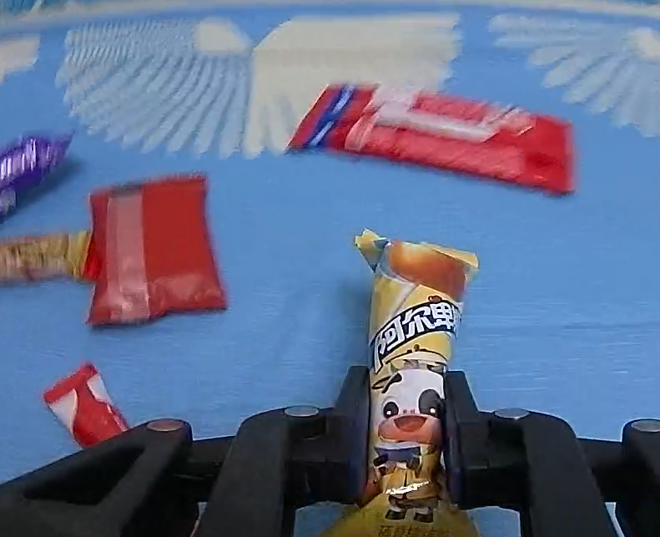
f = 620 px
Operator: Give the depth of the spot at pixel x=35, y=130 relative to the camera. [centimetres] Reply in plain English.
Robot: About 34.1 cm.
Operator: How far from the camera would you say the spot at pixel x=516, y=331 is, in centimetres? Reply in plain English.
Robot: That's 22.2 cm.
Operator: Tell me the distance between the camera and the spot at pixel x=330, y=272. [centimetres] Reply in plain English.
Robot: Somewhere near 24.8 cm.
